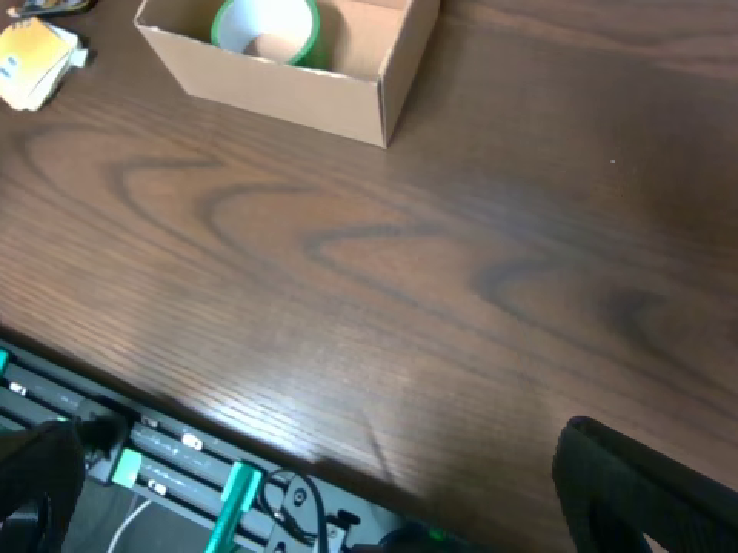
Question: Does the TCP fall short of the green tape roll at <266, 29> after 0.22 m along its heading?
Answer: Yes.

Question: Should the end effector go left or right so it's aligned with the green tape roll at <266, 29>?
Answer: Left.

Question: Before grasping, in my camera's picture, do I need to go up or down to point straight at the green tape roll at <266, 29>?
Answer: Up.

